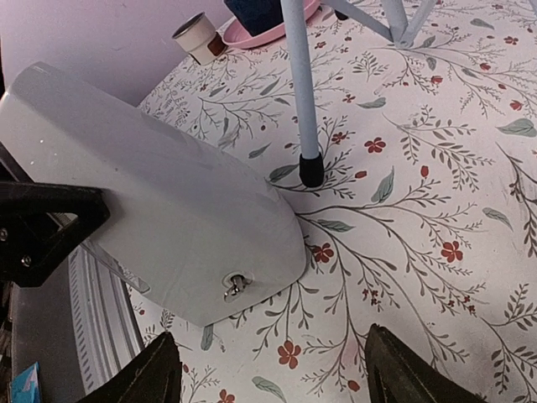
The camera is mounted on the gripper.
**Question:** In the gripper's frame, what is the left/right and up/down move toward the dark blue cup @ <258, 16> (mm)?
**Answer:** The sideways and vertical offset from the gripper's axis to the dark blue cup @ <258, 16> is 18 millimeters to the left and 182 millimeters up.

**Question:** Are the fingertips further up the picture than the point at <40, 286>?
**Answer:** No.

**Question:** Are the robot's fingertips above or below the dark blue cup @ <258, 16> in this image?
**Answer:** The robot's fingertips appear below the dark blue cup @ <258, 16> in the image.

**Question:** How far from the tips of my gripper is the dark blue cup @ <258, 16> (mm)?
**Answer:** The separation between the fingertips and the dark blue cup @ <258, 16> measures 443 millimeters.

